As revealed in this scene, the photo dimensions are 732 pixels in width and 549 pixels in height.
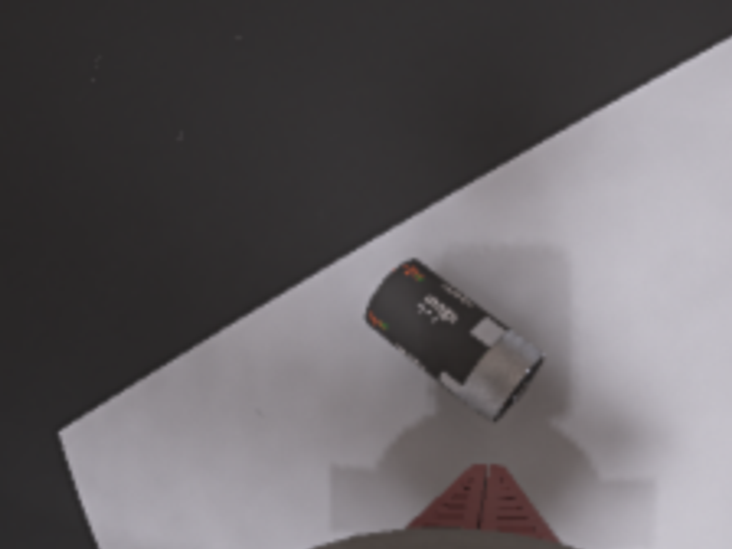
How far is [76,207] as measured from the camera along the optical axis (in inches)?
10.65

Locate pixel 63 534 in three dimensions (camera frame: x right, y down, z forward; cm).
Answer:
(-14.7, 12.1, 24.0)

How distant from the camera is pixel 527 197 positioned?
7.53 inches

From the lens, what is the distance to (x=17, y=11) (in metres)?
0.344

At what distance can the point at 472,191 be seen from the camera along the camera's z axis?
0.199m

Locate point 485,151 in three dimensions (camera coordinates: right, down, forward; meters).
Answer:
(0.041, -0.043, 0.202)

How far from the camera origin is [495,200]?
0.640 ft

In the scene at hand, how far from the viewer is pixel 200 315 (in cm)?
23.1

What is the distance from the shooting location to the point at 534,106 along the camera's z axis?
0.651 feet

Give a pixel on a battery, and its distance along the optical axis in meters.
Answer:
(452,338), 0.165 meters

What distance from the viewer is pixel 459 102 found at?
0.686 feet
